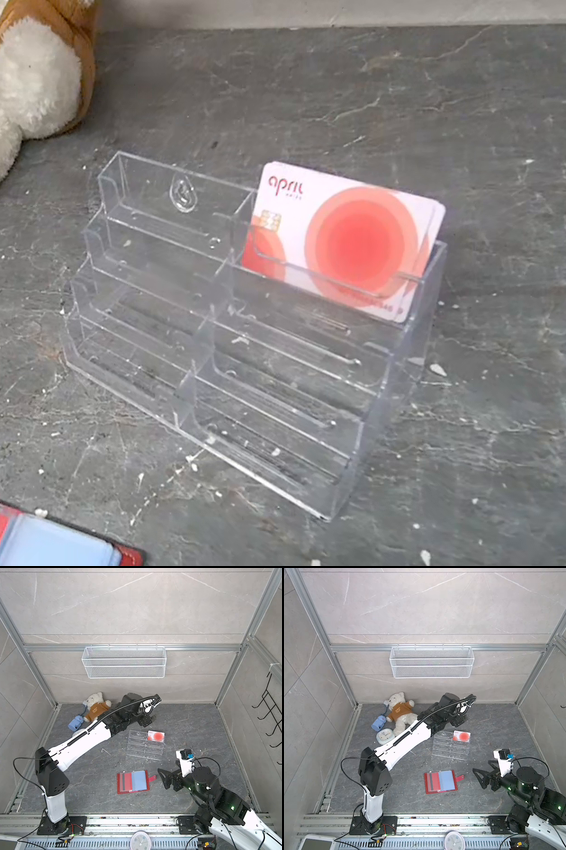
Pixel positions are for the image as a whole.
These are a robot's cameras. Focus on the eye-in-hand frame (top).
Measured point to point, the red-orange circle near column 344, row 240 and the spot at column 408, row 241 are 2.9 centimeters apart.
The depth offset of the spot at column 402, row 12 relative to the spot at column 57, row 454 is 29.5 centimeters.
Checking the spot at column 89, row 33 against the red-orange circle near column 344, row 240, the farther from the camera turns out to be the spot at column 89, row 33.
The camera depth at the spot at column 270, row 484 is 34.6 centimeters.
Straight-line distance, the spot at column 89, row 33 to the spot at column 57, row 454: 39.5 centimeters.
